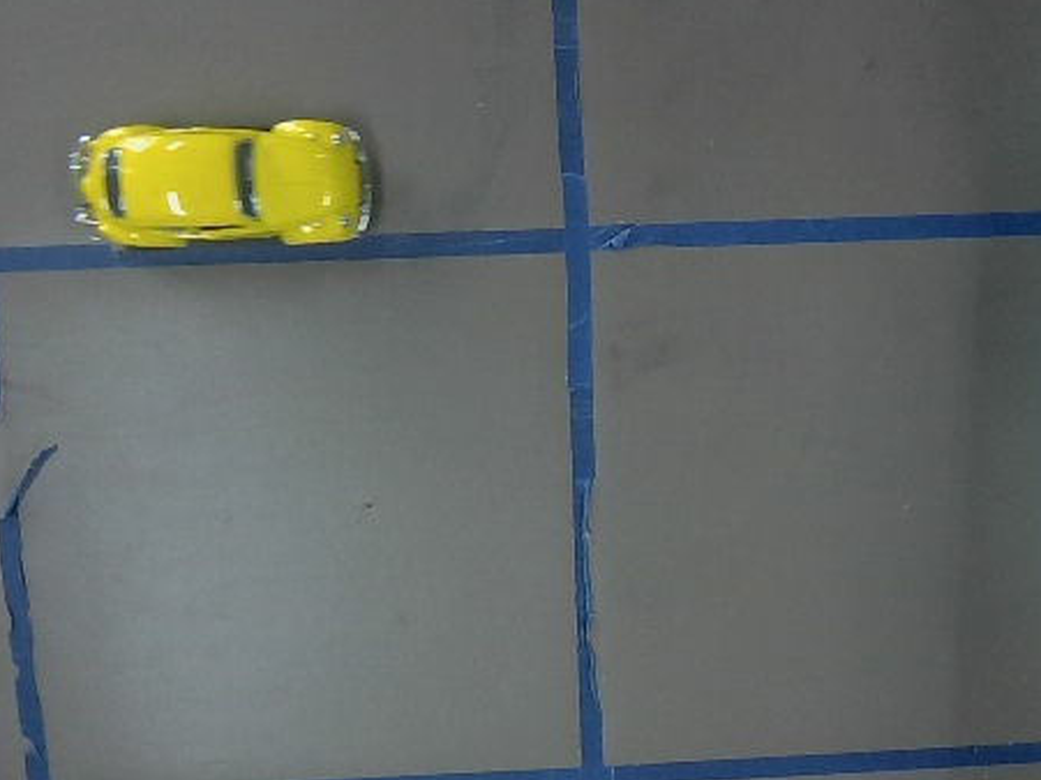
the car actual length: 0.116 m.
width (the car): 0.042 m.
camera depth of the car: 0.409 m.
